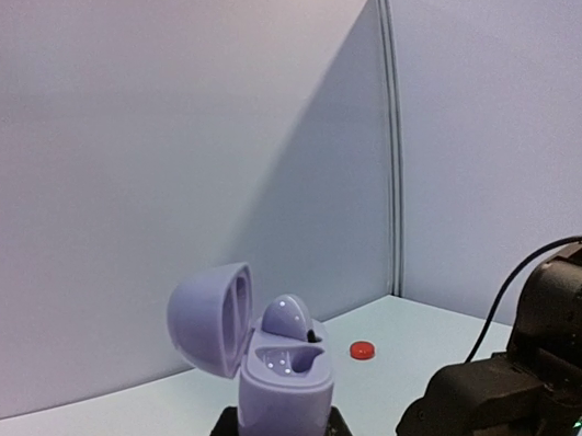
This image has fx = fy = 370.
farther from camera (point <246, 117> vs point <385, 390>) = point <246, 117>
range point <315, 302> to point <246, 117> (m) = 0.451
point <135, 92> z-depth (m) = 0.567
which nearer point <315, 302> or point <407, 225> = point <315, 302>
